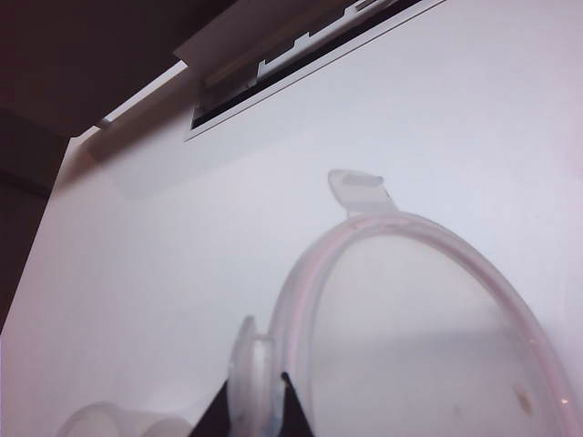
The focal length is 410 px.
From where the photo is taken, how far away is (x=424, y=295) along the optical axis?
0.182 m

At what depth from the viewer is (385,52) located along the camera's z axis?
36.1 cm

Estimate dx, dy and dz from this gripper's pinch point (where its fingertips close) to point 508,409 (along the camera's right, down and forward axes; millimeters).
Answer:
(90, 36, 63)

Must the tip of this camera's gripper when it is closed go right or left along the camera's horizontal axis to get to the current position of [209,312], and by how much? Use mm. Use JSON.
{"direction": "left", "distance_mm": 76}

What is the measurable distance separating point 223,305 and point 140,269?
0.611 ft

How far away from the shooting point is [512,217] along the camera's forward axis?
24.1 cm

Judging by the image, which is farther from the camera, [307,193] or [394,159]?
[307,193]

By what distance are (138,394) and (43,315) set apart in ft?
1.228

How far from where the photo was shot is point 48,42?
0.552m

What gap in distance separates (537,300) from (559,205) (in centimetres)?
5.4

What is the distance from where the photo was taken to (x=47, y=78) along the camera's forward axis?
62.3 centimetres

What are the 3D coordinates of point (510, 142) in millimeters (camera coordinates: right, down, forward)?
(132, -46, 258)

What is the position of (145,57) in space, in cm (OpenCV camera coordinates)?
(-20.8, -21.9, 57.3)

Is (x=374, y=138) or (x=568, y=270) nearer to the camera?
(x=568, y=270)

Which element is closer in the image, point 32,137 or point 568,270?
point 568,270

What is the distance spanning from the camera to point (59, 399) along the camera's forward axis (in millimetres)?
550

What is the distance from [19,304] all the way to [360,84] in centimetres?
78.6

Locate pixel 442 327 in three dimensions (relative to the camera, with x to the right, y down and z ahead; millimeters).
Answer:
(62, 47, 177)

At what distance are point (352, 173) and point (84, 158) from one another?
2.309 ft

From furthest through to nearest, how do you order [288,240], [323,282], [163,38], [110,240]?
[110,240]
[163,38]
[288,240]
[323,282]

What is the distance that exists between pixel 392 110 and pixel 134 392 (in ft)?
1.250

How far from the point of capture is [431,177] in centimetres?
28.7

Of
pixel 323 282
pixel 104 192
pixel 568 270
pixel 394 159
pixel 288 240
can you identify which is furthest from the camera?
pixel 104 192

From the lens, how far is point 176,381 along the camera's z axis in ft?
1.300

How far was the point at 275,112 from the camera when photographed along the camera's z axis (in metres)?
0.444

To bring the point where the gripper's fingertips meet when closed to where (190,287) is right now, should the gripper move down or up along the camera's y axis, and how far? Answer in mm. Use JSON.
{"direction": "down", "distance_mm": 37}

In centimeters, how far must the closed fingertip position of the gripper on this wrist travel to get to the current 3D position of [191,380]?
32.1
